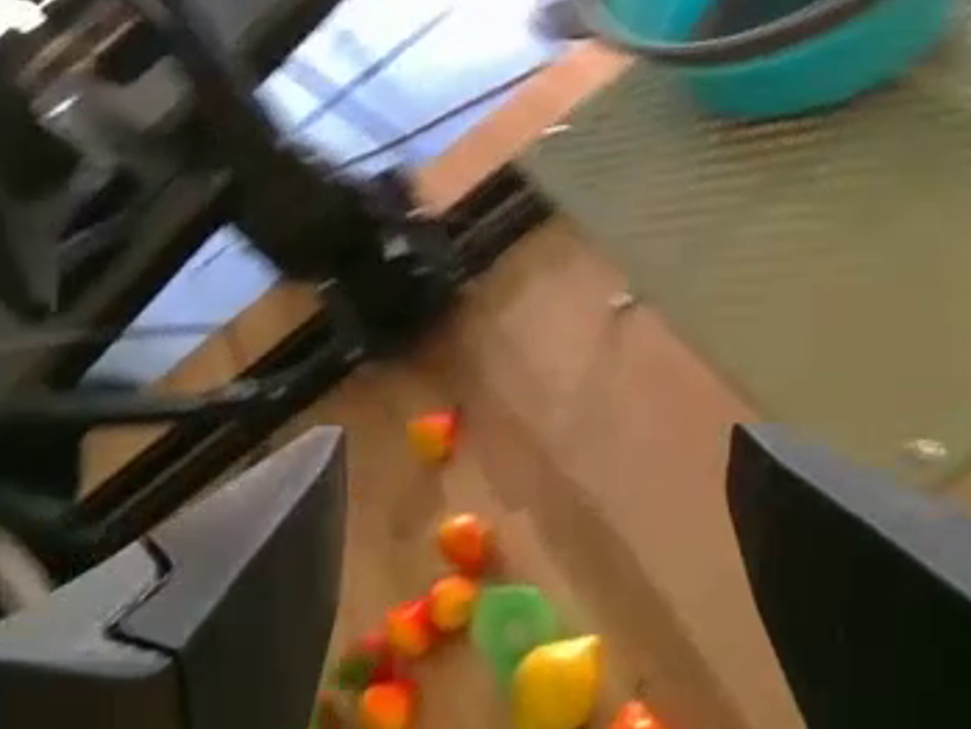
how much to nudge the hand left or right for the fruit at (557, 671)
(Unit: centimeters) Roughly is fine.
right 4

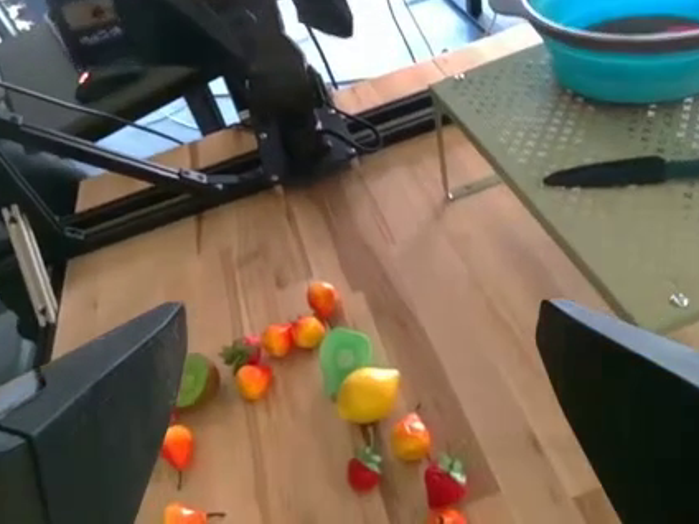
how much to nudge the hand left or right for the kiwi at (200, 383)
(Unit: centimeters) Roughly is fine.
left 12

